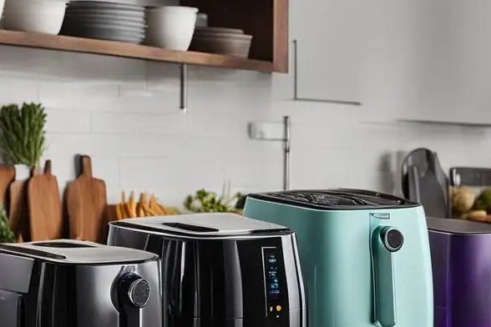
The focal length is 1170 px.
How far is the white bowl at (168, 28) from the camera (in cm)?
333.2
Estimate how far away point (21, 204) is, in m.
3.291
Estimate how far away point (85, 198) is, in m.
3.416
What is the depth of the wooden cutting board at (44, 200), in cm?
330.7
